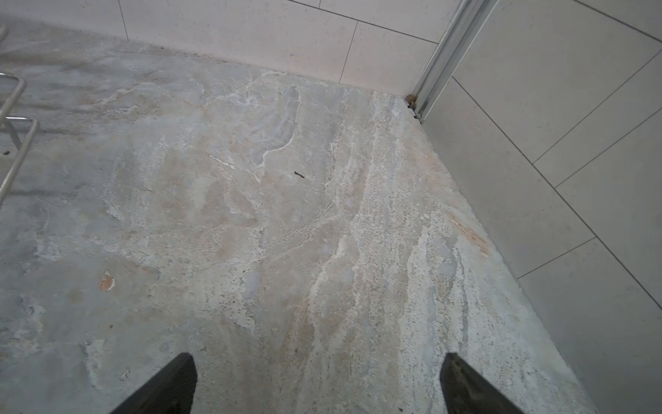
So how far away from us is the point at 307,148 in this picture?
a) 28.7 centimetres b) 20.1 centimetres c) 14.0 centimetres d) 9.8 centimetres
a)

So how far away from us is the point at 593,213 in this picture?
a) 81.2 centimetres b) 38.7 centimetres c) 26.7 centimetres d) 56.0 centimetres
c)

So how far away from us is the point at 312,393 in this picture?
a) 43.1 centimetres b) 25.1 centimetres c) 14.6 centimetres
c)

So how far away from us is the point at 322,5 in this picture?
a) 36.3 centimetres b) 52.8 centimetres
a)

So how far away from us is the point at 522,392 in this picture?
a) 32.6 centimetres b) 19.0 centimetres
b)

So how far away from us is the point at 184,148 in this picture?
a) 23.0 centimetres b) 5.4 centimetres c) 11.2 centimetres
a)

